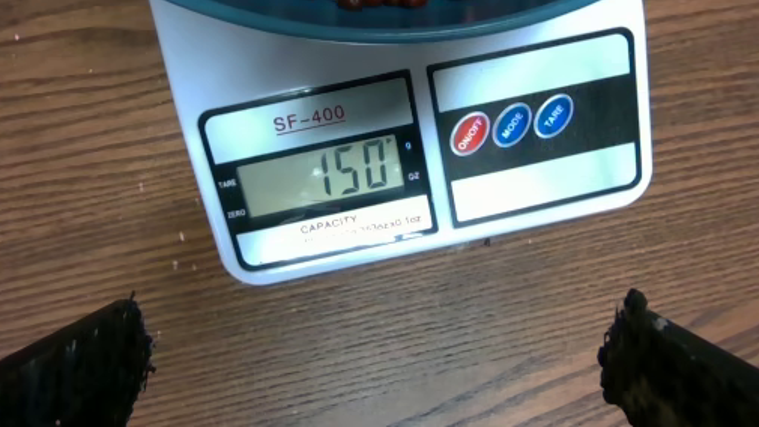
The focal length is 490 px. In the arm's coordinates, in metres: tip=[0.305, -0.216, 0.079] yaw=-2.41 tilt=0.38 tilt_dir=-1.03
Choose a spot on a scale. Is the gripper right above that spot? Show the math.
Scale: at (381, 151)
Spot straight below the gripper: (369, 239)
Offset right in the picture ≈ 0.003 m
Offset up in the picture ≈ 0.030 m
Picture right, in the arm's axes = (cos(yaw), sin(yaw)) = (cos(-2.41), sin(-2.41)) = (-0.744, -0.668)
Picture up, in the arm's axes = (-sin(yaw), cos(yaw)) = (0.668, -0.744)
Move = offset right × picture right + offset up × picture up = 0.003 × (-0.744, -0.668) + 0.030 × (0.668, -0.744) = (0.018, -0.024) m
Goal = tip + move = (0.305, -0.216) + (0.018, -0.024) = (0.323, -0.240) m
Distance to move = √(0.018² + (-0.024)²) = 0.030 m
Lined up (within 0.02 m)? 0.030 ≥ 0.02, so no
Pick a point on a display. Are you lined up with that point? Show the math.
Display: at (320, 176)
Spot straight below the gripper: (369, 239)
Offset right in the picture ≈ -0.017 m
Offset up in the picture ≈ 0.022 m
Picture right, in the arm's axes = (cos(yaw), sin(yaw)) = (cos(-2.41), sin(-2.41)) = (-0.744, -0.668)
Picture up, in the arm's axes = (-sin(yaw), cos(yaw)) = (0.668, -0.744)
Move = offset right × picture right + offset up × picture up = -0.017 × (-0.744, -0.668) + 0.022 × (0.668, -0.744) = (0.027, -0.005) m
Goal = tip + move = (0.305, -0.216) + (0.027, -0.005) = (0.332, -0.221) m
Distance to move = √(0.027² + (-0.005)²) = 0.027 m
Lined up (within 0.02 m)? 0.027 ≥ 0.02, so no
